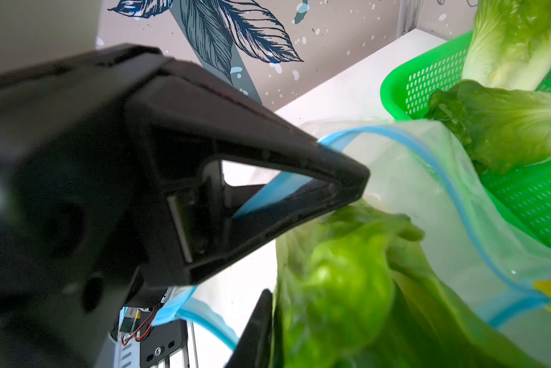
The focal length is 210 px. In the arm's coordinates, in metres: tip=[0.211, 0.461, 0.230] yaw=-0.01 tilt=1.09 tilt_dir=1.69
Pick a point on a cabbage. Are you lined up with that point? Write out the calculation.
Cabbage: at (525, 32)
Going straight down, the gripper lands at: (330, 323)
Offset right in the picture ≈ 0.283 m
Offset up in the picture ≈ 0.280 m
Picture right, in the arm's axes = (cos(yaw), sin(yaw)) = (cos(-0.01), sin(-0.01)) = (1.000, -0.010)
Picture up, in the arm's axes = (-sin(yaw), cos(yaw)) = (0.010, 1.000)
Move = offset right × picture right + offset up × picture up = 0.283 × (1.000, -0.010) + 0.280 × (0.010, 1.000) = (0.286, 0.277) m
New position = tip + move = (0.211, 0.461) + (0.286, 0.277) = (0.497, 0.738) m
Distance to move = √(0.286² + 0.277²) = 0.398 m
Lined up (within 0.02 m)? 0.398 ≥ 0.02, so no
